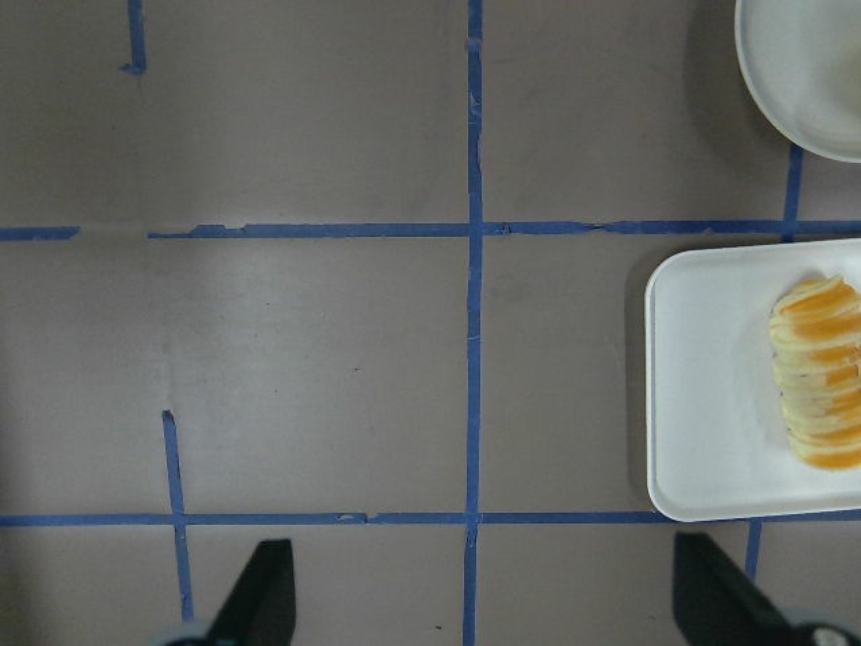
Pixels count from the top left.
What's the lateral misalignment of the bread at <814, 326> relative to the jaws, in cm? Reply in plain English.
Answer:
Taken left-right from the claw, the bread at <814, 326> is located 26.1 cm to the right.
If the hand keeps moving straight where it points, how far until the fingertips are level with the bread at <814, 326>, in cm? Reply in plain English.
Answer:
Looking down the gripper's axis, the fingertips are behind the bread at <814, 326> by 29.4 cm.
